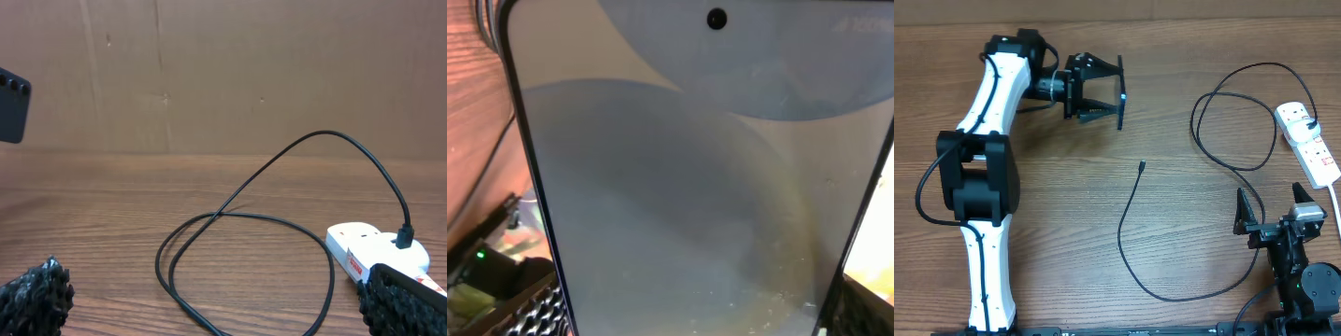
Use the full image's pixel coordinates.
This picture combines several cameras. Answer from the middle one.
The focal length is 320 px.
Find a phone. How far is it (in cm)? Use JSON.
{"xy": [705, 176], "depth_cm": 6.9}
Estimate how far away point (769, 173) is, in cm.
6.8
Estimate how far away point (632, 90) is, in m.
0.061
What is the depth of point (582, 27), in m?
0.055
